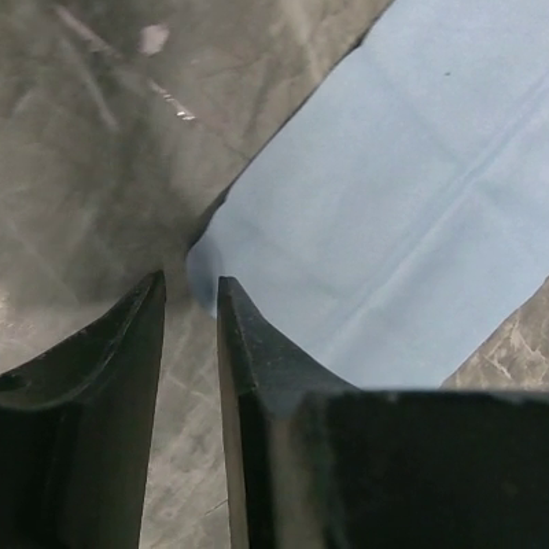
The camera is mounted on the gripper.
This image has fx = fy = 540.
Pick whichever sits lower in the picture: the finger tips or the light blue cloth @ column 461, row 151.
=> The finger tips are lower in the picture.
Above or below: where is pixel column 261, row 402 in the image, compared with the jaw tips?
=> Pixel column 261, row 402 appears below the jaw tips in the image.
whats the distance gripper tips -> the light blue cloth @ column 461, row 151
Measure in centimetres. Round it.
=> The light blue cloth lies roughly 10 centimeters from the fingertips.
